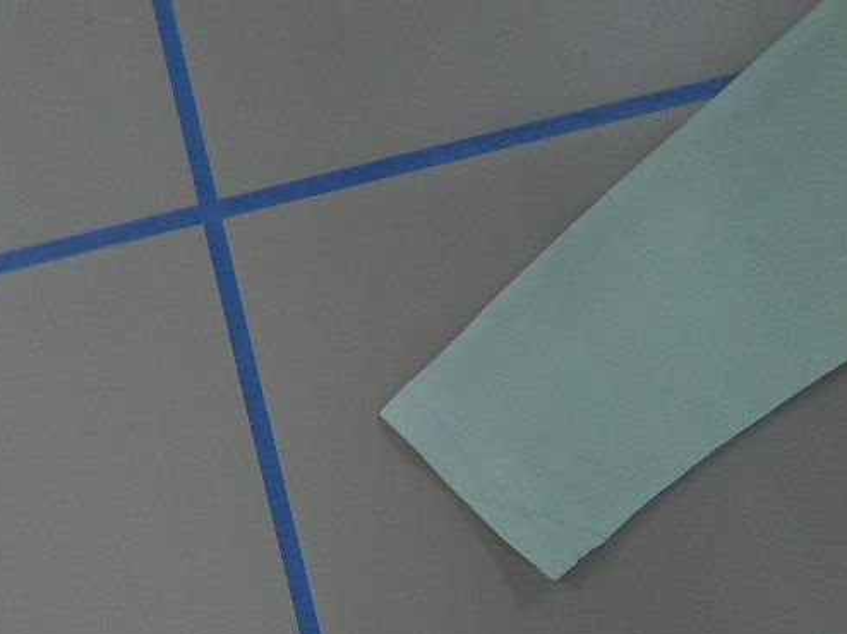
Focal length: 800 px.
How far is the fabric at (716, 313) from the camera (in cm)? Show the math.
Actual span ≈ 13.5 cm
Edge pixels: (609, 192), (789, 395)
Span in the image = √((789 − 609)² + (395 − 192)²) = 271 px
Depth = focal length × actual span / span in the image = 800 × 13.5 / 271 = 39.9 cm
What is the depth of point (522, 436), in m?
0.396
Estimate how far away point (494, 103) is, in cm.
40.9
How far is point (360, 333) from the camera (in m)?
0.402
